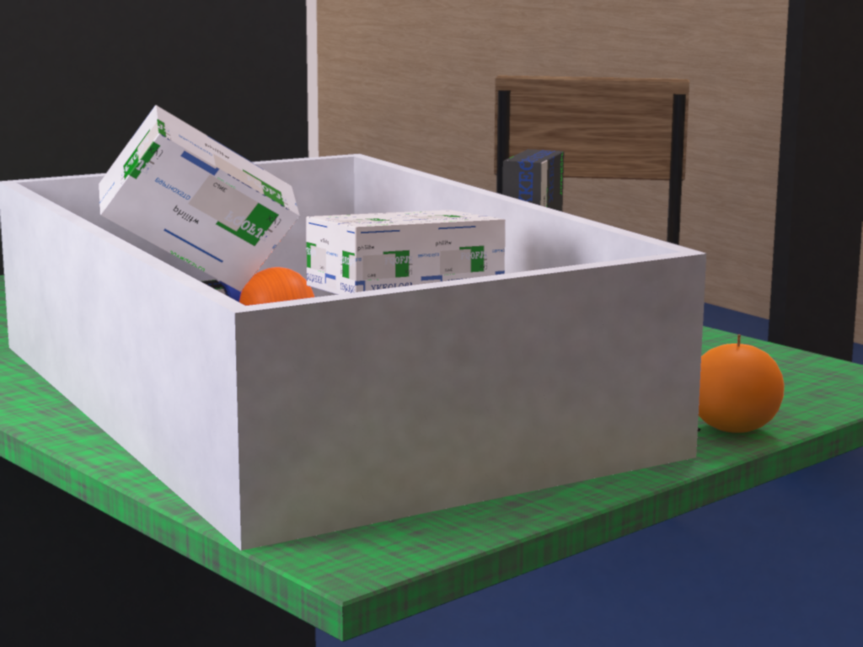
1. Camera-to-box near (401,249) range? I need it in centimetres.
It's roughly 128 cm from the lens.
2. need distance the box near (401,249) to point (318,376)
I need it in centimetres.
Somewhere around 22 cm.
3. Which is the more faraway one, point (650,596) or point (726,407)?
Point (650,596) is farther.
4. Tell me how far into the scene point (35,431) sits, measured from the camera. I need it in centimetres.
The camera is 133 cm from point (35,431).
5. please estimate depth for point (565,451)
I need it in centimetres.
Close to 121 cm.
6. Estimate the distance between the camera and point (107,359). I need it in centimetres.
It's roughly 130 cm from the lens.
7. Find the distance between point (470,292) and point (107,359). I need it in centimetres.
Looks like 35 cm.
